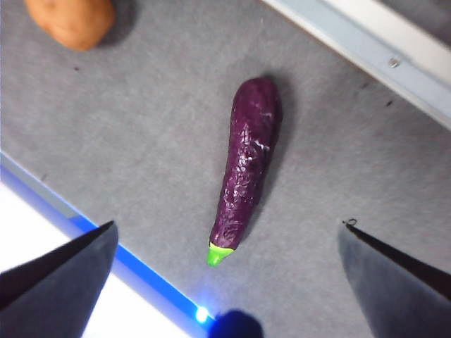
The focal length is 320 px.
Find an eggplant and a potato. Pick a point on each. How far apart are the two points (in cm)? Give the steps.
Eggplant: pixel (246, 161), depth ~ 25.6 cm
Potato: pixel (71, 20), depth ~ 24.5 cm
Gap across the image ~ 17.3 cm
Depth gap = 25.6 - 24.5 = 1.1 cm
Total distance = sqrt(gap across the image**2 + depth gap**2) = sqrt(17.3**2 + 1.1**2) = 17.3 cm
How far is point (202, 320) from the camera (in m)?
0.325
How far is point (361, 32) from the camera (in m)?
0.227
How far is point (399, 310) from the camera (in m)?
0.092
